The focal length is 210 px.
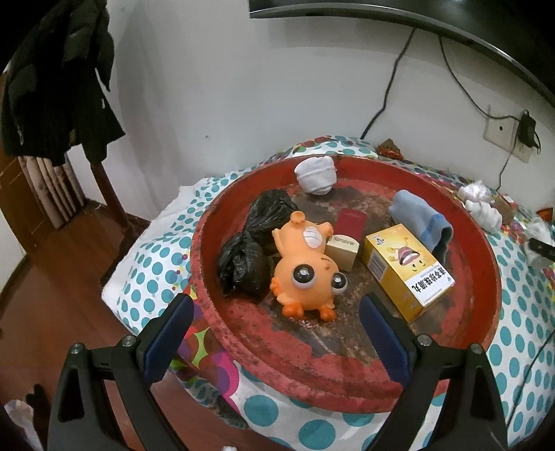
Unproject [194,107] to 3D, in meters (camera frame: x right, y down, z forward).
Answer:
(-0.251, -0.390, 0.530)

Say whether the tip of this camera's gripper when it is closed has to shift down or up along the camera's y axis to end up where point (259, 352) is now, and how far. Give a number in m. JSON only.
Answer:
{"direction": "down", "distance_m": 0.052}

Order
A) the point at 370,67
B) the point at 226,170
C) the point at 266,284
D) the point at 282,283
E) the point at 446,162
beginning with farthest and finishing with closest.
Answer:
the point at 226,170 → the point at 446,162 → the point at 370,67 → the point at 266,284 → the point at 282,283

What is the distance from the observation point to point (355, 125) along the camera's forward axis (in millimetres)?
410

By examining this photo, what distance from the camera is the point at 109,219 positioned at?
4.540 ft

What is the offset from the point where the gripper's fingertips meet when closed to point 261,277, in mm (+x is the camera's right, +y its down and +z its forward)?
(-12, -3, 32)

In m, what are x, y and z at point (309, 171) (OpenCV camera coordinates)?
(0.042, -0.081, 0.262)

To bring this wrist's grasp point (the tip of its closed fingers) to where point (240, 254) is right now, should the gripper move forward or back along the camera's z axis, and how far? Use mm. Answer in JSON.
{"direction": "forward", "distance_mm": 38}

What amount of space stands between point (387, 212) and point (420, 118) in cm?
27.8

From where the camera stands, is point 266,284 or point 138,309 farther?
point 138,309

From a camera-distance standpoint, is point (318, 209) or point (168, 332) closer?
point (168, 332)

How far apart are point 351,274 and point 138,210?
1.311m

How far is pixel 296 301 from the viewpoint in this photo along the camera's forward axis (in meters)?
0.143

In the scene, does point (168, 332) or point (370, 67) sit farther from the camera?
point (370, 67)

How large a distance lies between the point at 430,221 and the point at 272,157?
45.0 centimetres

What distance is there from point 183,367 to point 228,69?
616 millimetres

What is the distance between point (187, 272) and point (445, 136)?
0.597m

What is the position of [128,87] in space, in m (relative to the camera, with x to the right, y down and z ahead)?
(-0.586, -0.586, 0.538)

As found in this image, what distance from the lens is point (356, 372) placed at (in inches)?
4.88

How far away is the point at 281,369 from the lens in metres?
0.131

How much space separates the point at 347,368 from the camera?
0.419 feet

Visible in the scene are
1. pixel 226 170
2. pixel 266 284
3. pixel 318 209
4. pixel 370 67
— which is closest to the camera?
pixel 266 284

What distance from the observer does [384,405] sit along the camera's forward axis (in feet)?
0.248

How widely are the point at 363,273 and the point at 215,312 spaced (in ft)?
0.455

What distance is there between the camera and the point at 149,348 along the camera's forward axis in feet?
0.198

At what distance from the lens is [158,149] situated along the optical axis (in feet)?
2.315

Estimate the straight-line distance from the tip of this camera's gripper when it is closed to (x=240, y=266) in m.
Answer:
0.039
